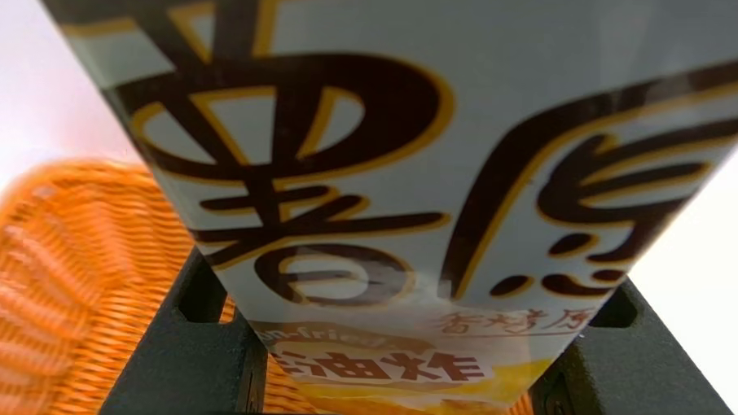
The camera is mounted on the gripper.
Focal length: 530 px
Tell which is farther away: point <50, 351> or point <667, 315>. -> Point <667, 315> sits farther back.
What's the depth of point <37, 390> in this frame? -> 27.7 cm or so.
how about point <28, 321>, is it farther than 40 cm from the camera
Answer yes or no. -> no
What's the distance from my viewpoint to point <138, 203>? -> Around 29.1 cm.
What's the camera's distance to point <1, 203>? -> Maybe 26.9 cm.
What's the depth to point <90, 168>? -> Point <90, 168> sits about 28.5 cm away.
